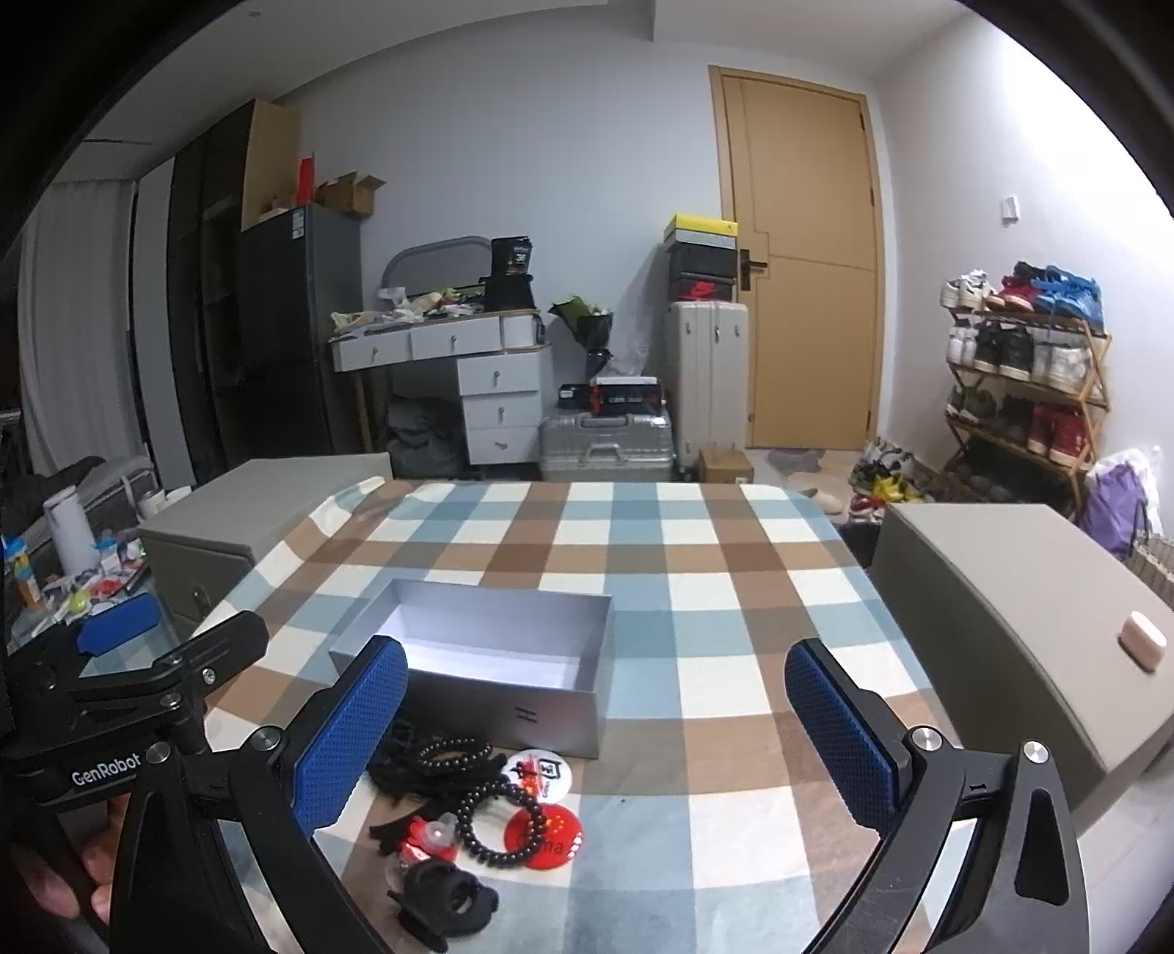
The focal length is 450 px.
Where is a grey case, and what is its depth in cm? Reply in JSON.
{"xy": [580, 445], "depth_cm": 158.2}
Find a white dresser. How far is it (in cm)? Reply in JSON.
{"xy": [507, 385], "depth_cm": 175.2}
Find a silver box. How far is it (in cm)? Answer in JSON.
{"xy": [507, 667], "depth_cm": 33.3}
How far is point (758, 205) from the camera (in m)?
1.76
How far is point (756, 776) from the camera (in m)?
0.23
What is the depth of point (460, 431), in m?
2.02
